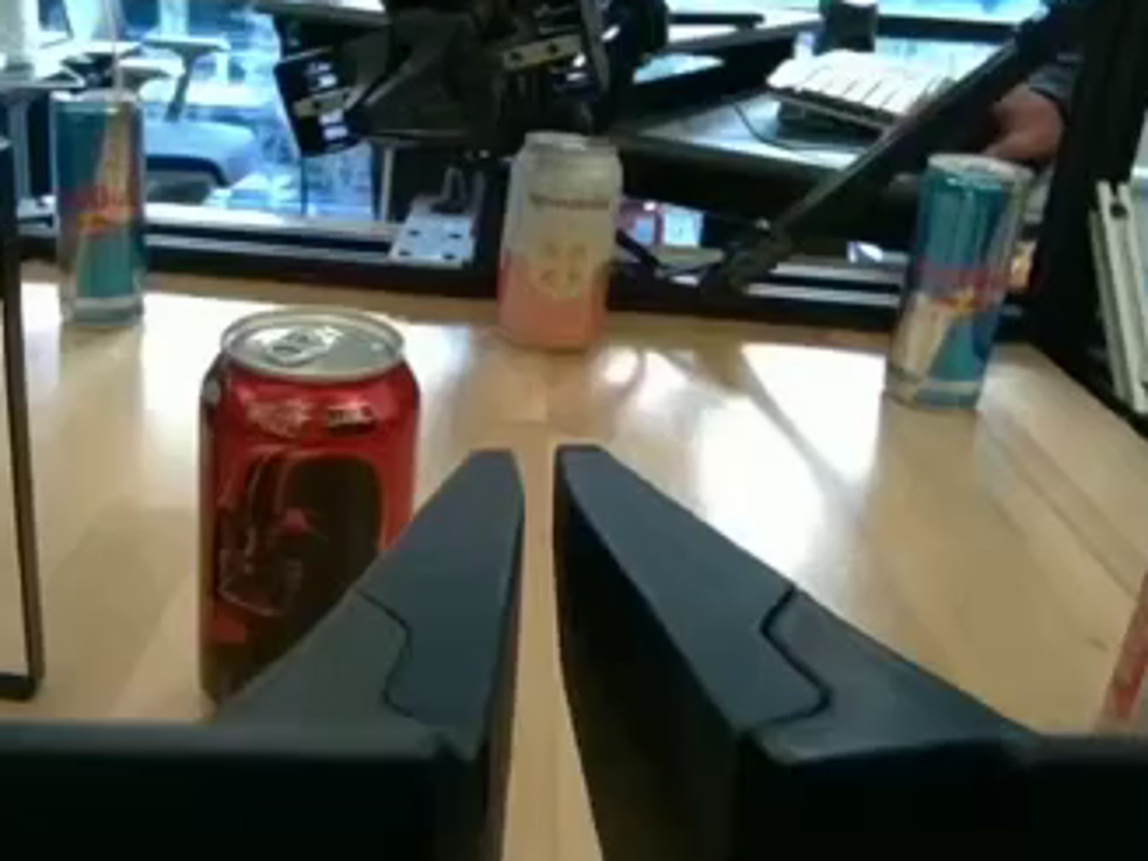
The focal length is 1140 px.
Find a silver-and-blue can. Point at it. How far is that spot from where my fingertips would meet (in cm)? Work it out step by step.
Where the fingertips would meet: at (528, 493), depth ≈ 11.0 cm
Silver-and-blue can: at (978, 183), depth ≈ 59.8 cm
Forward = object depth - fingertip depth = 59.8 - 11.0 = 48.8 cm
Right of the fingertips ≈ 28.4 cm
Down from the fingertips ≈ -7.8 cm
Straight-line distance = √(forward² + right² + down²) = √(48.8² + 28.4² + (-7.8)²) = 57.0 cm
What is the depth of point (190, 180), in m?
3.124
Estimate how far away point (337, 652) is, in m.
0.066
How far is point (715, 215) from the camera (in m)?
1.014
